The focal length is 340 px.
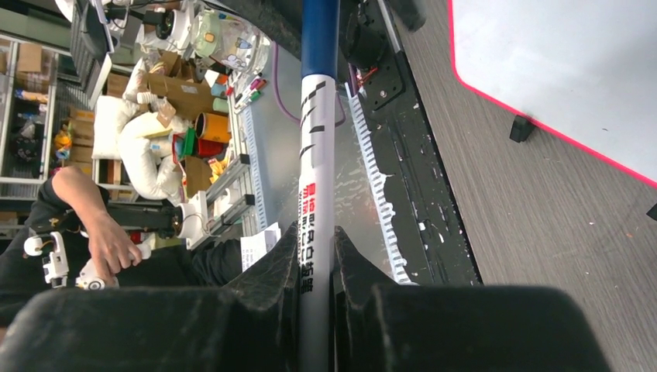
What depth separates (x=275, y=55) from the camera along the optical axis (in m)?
0.813

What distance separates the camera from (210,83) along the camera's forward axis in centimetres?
229.6

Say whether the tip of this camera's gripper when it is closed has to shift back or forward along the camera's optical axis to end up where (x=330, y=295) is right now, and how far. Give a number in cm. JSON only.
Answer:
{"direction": "back", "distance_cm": 5.9}

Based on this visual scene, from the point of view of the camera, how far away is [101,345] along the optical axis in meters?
0.031

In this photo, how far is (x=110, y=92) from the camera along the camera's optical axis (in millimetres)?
3452

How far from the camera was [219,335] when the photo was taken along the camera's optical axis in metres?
0.038

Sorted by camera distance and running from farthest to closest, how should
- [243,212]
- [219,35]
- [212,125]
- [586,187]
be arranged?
[212,125], [243,212], [219,35], [586,187]

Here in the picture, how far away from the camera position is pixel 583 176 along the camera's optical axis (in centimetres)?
33.7

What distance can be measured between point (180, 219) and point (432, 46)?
86.0cm

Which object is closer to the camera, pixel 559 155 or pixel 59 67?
pixel 559 155

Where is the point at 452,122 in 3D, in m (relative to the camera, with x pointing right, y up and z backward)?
(0.174, 0.093, -0.455)

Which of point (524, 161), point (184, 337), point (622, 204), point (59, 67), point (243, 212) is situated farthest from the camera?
point (59, 67)

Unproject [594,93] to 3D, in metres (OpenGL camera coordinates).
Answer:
(0.226, 0.081, -0.277)

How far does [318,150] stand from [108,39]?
2.415 feet

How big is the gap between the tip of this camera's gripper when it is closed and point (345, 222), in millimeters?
453

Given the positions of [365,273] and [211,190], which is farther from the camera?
[211,190]

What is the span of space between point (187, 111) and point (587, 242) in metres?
3.081

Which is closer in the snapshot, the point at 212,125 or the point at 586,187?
the point at 586,187

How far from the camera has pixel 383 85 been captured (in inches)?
21.43

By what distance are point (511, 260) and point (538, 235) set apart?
4.2cm

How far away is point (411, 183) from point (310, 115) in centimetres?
42.5

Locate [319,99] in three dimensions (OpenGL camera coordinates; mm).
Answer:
(-1, 26, -97)

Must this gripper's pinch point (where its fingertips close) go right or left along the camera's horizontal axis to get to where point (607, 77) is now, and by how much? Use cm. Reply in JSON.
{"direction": "right", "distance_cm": 22.6}

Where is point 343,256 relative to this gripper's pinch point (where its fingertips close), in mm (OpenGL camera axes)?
(9, -2, 46)

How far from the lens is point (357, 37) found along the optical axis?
511 mm

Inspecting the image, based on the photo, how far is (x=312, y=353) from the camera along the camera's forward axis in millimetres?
85
